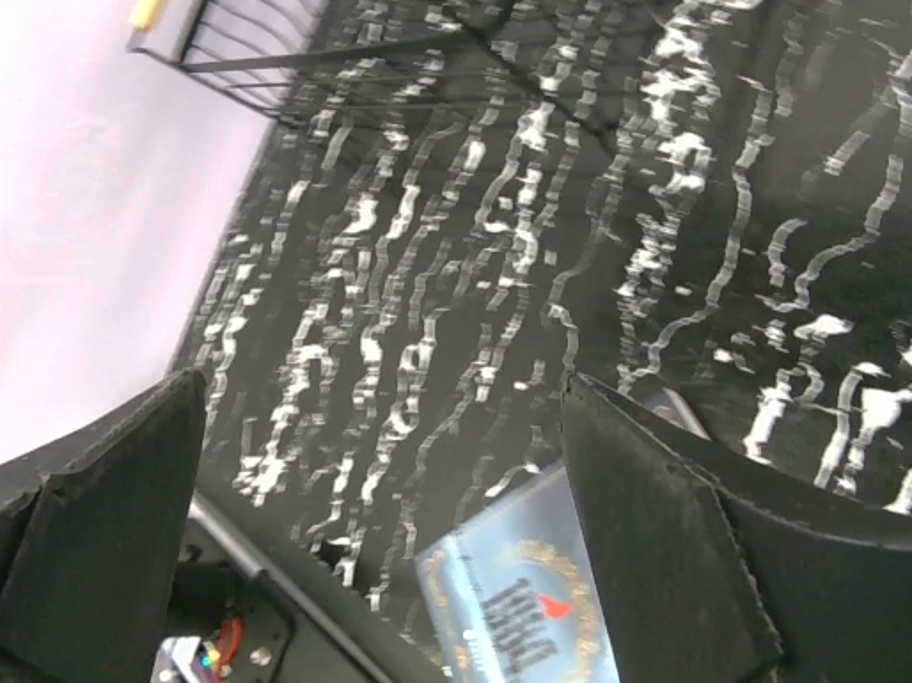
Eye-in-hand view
How far to the left or right of where the gripper is pointing is the book at (510, 591)? right by 7.9 cm
What's the along-axis gap between the gripper tips and the book at (510, 591)? 5.4 cm
